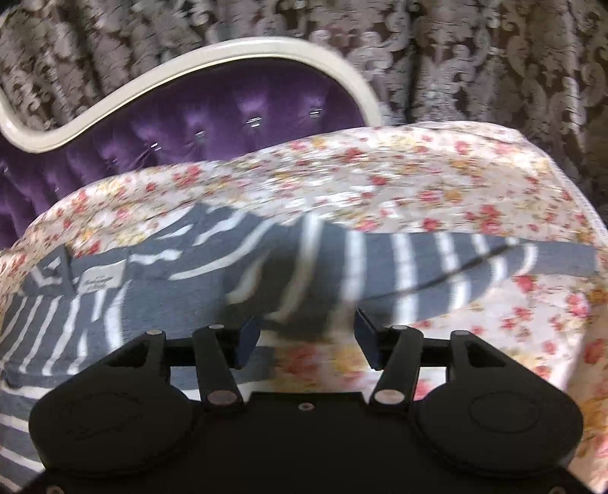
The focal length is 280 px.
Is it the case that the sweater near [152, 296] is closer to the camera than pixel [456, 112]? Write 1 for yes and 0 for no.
1

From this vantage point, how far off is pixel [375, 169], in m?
I'd say 0.356 m.

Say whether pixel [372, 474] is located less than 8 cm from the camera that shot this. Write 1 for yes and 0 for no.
1

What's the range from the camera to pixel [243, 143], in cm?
Estimated at 44.4 cm.

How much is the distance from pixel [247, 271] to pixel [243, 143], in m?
The distance is about 0.295 m.

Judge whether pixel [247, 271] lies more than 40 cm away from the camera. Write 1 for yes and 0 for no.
0

